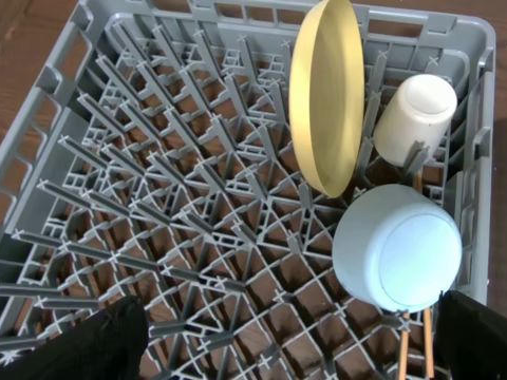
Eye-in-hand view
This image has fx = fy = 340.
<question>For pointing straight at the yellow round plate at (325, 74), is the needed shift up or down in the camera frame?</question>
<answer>up</answer>
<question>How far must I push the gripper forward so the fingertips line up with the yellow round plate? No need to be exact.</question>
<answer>roughly 12 inches</answer>
